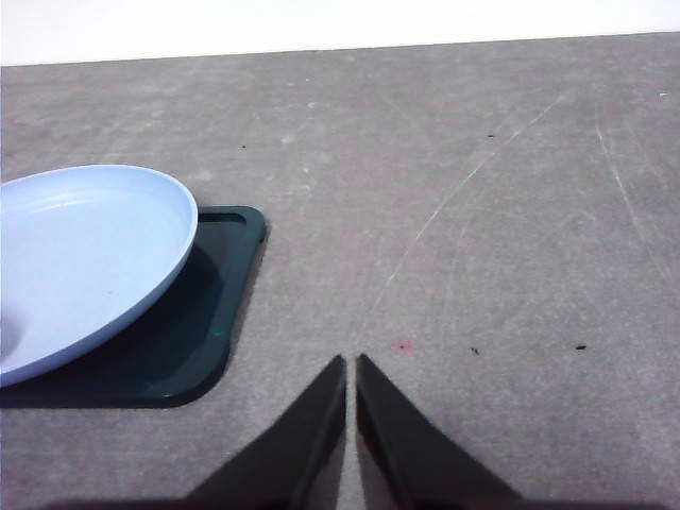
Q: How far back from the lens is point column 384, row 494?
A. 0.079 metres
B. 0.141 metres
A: A.
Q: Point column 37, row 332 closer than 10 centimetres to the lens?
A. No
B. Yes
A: A.
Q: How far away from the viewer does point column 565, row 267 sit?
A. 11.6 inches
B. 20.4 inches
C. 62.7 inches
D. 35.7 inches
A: A.
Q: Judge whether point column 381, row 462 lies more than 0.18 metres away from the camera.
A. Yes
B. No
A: B.
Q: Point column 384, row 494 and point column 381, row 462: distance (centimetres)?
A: 0.6 centimetres
